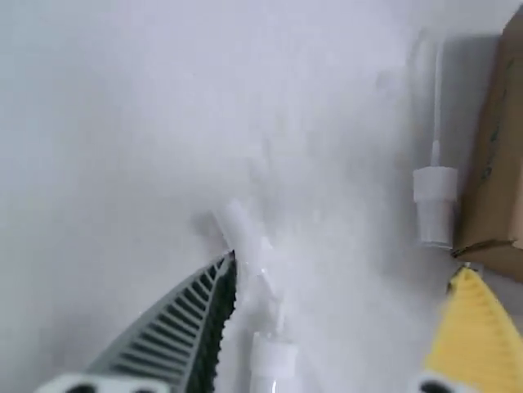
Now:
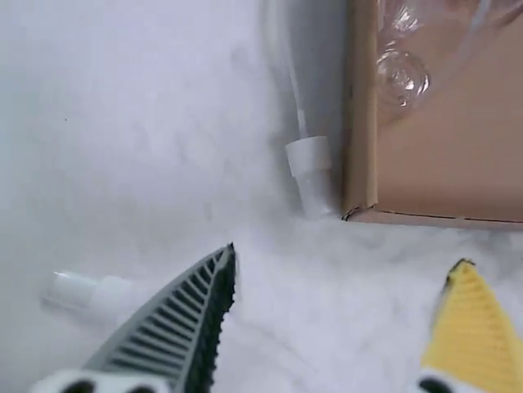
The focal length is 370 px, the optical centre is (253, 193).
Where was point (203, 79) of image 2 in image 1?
[352, 88]
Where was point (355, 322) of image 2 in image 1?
hidden
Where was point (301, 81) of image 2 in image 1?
[442, 114]
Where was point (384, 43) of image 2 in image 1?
out of view
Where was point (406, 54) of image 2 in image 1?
out of view
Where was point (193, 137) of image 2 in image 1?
[329, 138]
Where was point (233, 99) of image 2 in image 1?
[375, 114]
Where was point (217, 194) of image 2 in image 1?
[340, 196]
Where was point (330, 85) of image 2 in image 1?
[469, 126]
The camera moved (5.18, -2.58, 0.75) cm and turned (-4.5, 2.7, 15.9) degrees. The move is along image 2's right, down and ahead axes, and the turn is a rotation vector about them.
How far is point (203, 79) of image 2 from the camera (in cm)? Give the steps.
Match in image 1: (352, 88)
Lens distortion: small
Corrected for the turn = (352, 88) rotated by (4.5, -2.7, -15.9) degrees = (299, 36)
Shift in x = 299 − 203 = 96 px
Pixels from centre = 299 − 253 = 46 px
Depth = (focal length × move right − pixels from centre × move ahead) / shift = (370 × 5.18 − 46 × 0.75) / 96 = (1916.6 − 34.5) / 96 = 1882.1 / 96 = 19.6 cm
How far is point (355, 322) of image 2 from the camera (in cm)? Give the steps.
Match in image 1: hidden, so can't triangulate
Depth ≈ 18.5 cm
